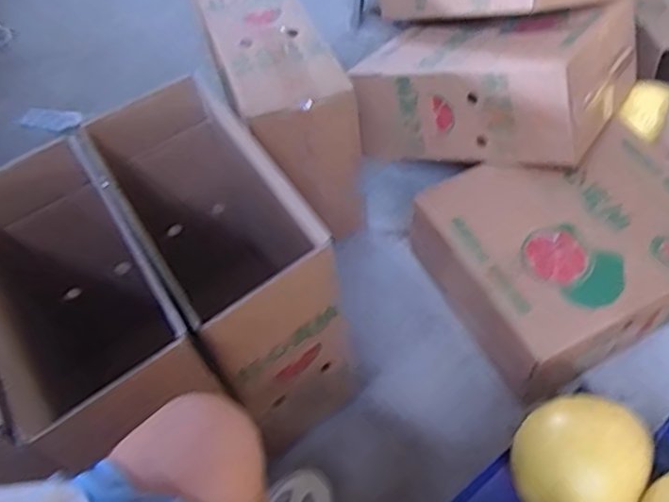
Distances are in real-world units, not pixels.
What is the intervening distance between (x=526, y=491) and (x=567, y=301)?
27.3 centimetres

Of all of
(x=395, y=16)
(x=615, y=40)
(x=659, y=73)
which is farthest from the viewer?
(x=395, y=16)

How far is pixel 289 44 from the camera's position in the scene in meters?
0.973

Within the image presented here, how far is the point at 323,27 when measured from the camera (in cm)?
151.2

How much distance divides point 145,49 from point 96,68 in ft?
0.406

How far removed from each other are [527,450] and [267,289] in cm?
33.9

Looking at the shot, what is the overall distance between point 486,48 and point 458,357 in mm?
483

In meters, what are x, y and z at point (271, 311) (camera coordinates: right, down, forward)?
(-0.061, 0.060, 0.668)

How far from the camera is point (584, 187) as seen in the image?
3.210 ft

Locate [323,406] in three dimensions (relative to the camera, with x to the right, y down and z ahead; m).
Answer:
(-0.014, 0.207, 0.906)

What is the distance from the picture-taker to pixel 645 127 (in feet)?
3.559

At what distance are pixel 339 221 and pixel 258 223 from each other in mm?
128

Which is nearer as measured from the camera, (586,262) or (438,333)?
(586,262)

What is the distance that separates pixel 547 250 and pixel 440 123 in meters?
0.268

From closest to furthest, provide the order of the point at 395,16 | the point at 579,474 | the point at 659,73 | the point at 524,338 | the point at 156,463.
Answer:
the point at 156,463 → the point at 579,474 → the point at 524,338 → the point at 659,73 → the point at 395,16

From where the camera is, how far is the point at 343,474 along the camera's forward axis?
0.915 metres

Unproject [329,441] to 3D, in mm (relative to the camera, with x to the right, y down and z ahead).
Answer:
(-5, 264, 942)

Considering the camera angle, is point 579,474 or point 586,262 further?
point 586,262

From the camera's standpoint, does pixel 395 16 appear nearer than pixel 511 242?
No

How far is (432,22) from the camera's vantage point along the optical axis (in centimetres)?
118.6

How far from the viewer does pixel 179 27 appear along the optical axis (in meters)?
1.701

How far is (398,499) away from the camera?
885mm

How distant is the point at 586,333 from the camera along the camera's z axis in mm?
853
